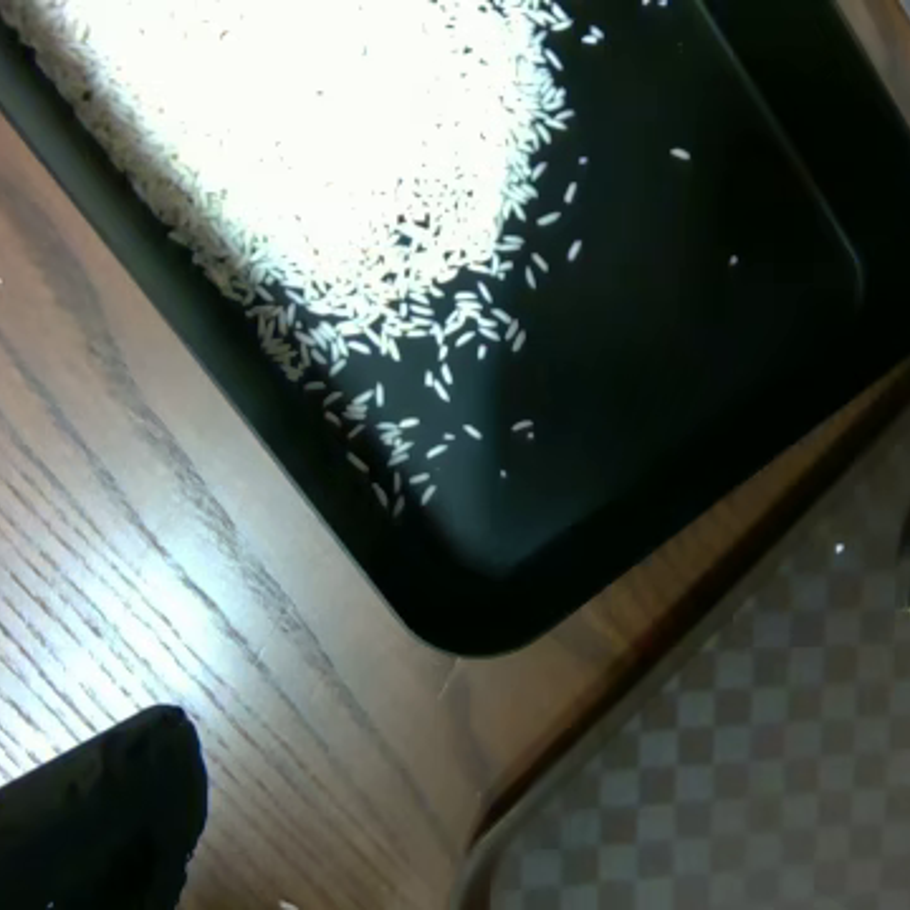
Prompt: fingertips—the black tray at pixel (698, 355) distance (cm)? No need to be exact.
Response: 18

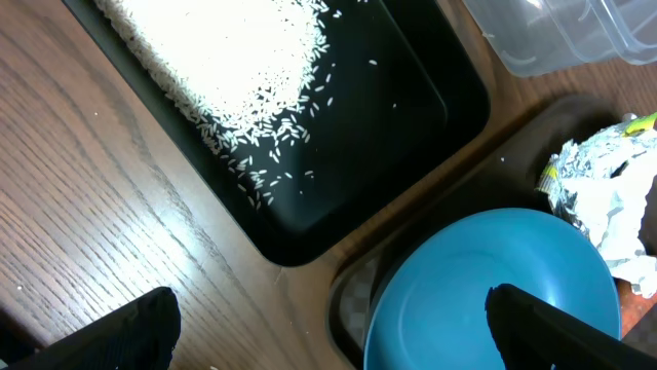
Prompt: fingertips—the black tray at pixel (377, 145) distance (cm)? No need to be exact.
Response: 18

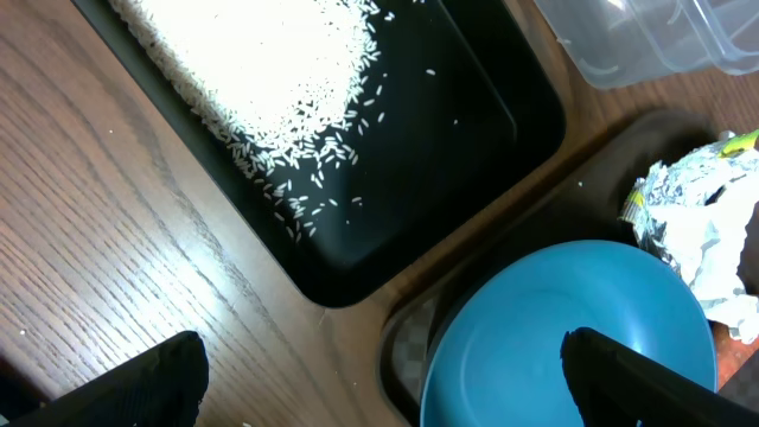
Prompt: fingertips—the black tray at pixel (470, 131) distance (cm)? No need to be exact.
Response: 19

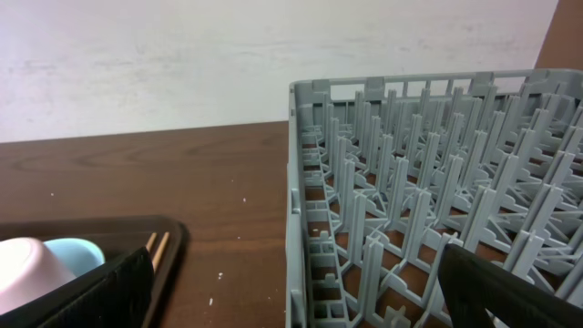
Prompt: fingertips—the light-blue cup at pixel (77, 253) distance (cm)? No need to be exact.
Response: 27

